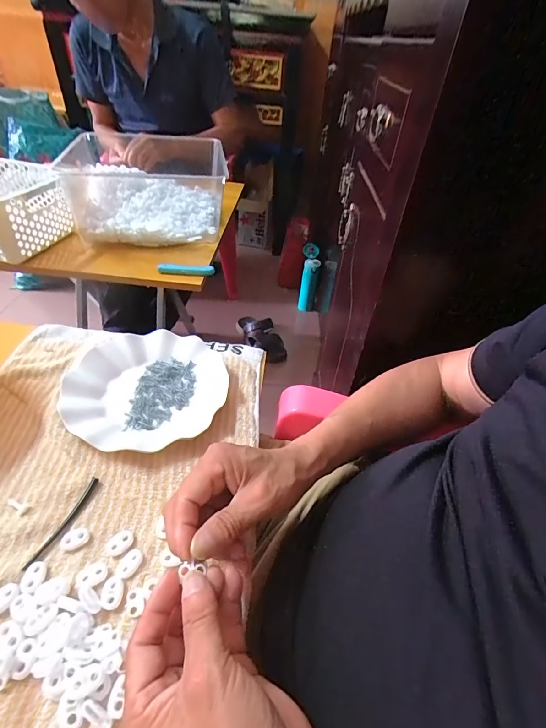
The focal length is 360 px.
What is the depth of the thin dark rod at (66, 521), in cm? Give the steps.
Endpoints: (97, 478), (24, 571)
Actual size ≈ 10.6 cm
Size in the image = √((97 - 24)² + (571 - 478)²) = 118 px
Depth = focal length × actual size / size in the image = 360 × 10.6 / 118 = 32.3 cm
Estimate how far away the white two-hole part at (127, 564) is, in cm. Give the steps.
Endpoints: (140, 550), (120, 577)
Actual size ≈ 2.8 cm
Size in the image = √((140 - 120)² + (577 - 550)²) = 34 px
Depth = focal length × actual size / size in the image = 360 × 2.8 / 34 = 29.6 cm
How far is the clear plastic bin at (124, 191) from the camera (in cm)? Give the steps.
Endpoints: (51, 165), (228, 173)
Actual size ≈ 38.5 cm
Size in the image = √((228 - 51)² + (173 - 165)²) = 177 px
Depth = focal length × actual size / size in the image = 360 × 38.5 / 177 = 78.3 cm
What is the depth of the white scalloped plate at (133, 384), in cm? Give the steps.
Endpoints: (59, 389), (228, 389)
Actual size ≈ 20.4 cm
Size in the image = 228 - 59 = 169 px
Depth = focal length × actual size / size in the image = 360 × 20.4 / 169 = 43.5 cm
